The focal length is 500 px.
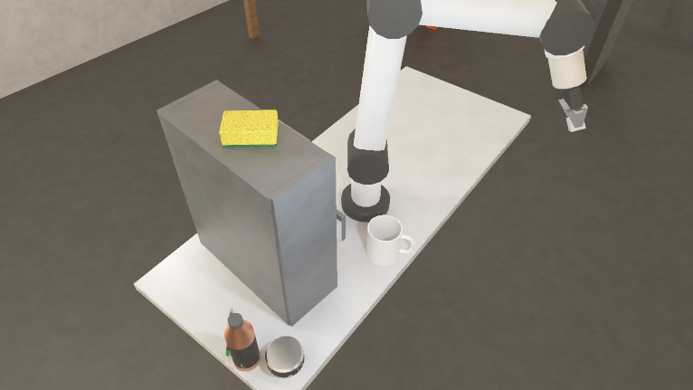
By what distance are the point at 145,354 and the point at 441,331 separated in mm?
1157

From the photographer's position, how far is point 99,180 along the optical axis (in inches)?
101.25

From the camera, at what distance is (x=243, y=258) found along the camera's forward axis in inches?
45.07

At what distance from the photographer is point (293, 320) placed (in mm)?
1167

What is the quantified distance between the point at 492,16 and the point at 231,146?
58.7 centimetres

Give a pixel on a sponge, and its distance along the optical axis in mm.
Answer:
(249,128), 933 mm

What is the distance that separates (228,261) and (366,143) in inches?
17.78

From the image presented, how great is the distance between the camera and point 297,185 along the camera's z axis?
891 millimetres

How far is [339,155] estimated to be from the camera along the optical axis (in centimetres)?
159.1

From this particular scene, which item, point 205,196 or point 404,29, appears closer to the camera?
point 404,29

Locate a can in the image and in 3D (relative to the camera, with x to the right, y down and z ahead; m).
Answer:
(284, 356), at (-0.135, 0.352, 1.088)

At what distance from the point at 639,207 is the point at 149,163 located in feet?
8.172

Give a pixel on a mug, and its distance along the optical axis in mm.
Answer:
(385,232), 1328 mm

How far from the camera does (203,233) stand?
128.0cm

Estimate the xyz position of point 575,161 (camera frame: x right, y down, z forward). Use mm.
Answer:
(1216, -177, 2689)

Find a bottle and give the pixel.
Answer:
[242,343]

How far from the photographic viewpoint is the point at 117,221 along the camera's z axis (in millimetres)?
2383

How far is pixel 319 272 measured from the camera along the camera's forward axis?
1140mm

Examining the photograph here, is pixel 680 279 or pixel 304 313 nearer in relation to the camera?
pixel 304 313

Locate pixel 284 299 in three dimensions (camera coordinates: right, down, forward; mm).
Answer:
(-136, 230, 1098)
